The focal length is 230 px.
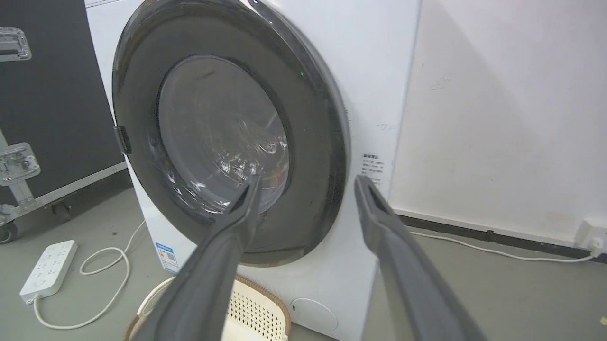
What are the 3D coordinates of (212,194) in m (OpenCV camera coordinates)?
(-0.202, 0.058, 0.520)

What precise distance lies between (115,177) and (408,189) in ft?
5.00

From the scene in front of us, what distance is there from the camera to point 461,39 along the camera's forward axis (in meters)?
0.65

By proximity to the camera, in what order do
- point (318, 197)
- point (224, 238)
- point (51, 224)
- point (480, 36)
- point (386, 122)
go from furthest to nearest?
1. point (51, 224)
2. point (480, 36)
3. point (318, 197)
4. point (386, 122)
5. point (224, 238)

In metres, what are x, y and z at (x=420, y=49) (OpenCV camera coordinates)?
(0.357, -0.365, 0.693)

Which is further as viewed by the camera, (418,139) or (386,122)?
(418,139)

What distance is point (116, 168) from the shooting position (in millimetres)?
1111

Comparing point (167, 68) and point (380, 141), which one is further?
point (167, 68)

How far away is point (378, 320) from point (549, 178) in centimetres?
68.9

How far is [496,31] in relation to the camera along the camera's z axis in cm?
61.1

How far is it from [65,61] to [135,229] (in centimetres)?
70.9

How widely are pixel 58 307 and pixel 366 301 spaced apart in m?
0.86

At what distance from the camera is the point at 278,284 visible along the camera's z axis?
20.49 inches

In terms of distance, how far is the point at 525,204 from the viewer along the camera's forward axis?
74.2 centimetres

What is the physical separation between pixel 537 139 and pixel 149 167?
3.447ft

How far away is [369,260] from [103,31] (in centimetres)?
66.4

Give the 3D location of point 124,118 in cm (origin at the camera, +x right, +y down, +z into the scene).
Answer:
(-35.9, -10.2, 45.6)

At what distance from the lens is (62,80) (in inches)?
33.36

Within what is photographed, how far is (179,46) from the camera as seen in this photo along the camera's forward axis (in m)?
0.36

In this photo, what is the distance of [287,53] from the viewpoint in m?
0.28

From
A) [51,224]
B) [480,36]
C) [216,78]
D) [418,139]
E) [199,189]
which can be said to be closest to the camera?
[216,78]

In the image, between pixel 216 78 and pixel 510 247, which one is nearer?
pixel 216 78

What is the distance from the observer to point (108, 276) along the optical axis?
28.44 inches
